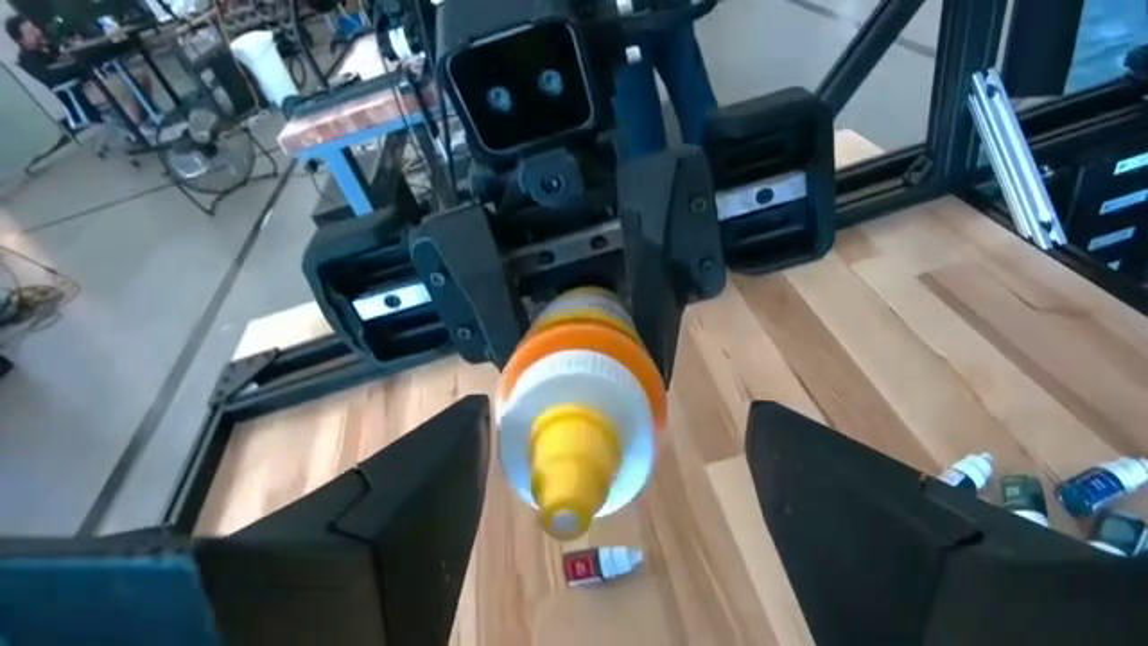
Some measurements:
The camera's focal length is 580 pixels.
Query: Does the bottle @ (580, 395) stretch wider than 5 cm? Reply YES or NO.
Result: NO
